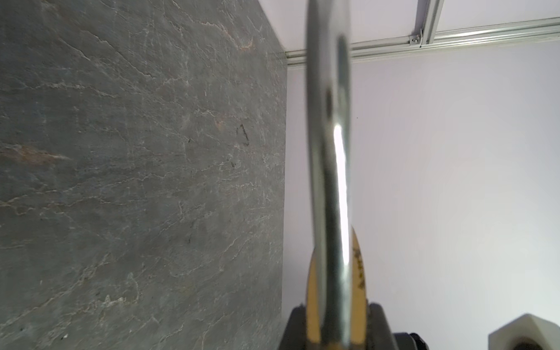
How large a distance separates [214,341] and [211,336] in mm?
13

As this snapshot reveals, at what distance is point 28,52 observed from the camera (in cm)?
22.1

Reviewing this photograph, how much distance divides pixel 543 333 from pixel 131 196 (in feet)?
1.035

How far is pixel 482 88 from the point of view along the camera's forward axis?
0.646 metres

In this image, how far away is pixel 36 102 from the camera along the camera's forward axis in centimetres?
22.5

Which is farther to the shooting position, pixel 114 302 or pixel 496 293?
pixel 496 293

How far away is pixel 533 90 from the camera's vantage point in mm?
604

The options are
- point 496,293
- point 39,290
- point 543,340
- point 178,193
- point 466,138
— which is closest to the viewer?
point 543,340

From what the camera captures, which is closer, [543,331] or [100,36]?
[543,331]

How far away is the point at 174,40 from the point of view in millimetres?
356

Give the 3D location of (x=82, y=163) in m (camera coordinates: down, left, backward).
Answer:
(-0.009, 0.151, -0.252)

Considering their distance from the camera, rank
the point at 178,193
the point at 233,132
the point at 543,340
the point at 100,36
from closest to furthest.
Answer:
the point at 543,340 → the point at 100,36 → the point at 178,193 → the point at 233,132

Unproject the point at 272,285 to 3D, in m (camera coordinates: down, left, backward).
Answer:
(0.215, 0.010, -0.611)

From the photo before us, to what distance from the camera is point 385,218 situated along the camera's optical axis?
0.679m

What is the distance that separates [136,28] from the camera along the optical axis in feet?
1.000

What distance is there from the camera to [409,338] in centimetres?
16.4

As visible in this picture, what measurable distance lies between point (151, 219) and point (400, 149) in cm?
59.3

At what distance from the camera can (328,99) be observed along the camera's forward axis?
0.047 meters

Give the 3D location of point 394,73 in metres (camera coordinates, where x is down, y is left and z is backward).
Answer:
(-0.266, -0.321, -0.729)

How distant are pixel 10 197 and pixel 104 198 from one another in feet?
0.204

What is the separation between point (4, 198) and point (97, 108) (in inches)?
3.48

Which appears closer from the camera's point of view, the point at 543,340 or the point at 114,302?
the point at 543,340
